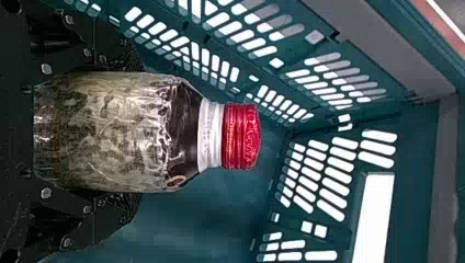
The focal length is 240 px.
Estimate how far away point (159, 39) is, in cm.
27.9
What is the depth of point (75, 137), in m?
0.12
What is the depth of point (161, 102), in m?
0.12
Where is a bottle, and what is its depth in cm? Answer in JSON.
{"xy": [117, 132], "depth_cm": 12.2}
